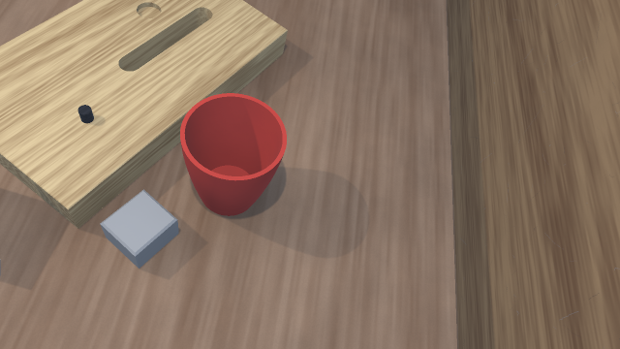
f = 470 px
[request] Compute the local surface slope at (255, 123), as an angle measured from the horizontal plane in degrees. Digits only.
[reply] 83
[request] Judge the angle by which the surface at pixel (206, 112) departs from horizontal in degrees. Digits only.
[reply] 86
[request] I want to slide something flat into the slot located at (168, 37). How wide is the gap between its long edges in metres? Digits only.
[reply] 0.015
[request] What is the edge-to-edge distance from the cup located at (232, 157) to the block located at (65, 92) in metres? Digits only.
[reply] 0.025
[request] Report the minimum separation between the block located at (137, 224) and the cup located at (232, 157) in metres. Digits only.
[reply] 0.020
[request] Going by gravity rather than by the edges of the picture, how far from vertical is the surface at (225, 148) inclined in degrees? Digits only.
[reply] 12
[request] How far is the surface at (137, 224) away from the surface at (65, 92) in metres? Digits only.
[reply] 0.103
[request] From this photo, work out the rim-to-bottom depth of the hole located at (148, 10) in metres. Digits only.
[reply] 0.004
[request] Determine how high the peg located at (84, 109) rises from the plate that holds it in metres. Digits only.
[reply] 0.009
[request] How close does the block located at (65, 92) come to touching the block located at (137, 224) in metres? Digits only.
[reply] 0.016
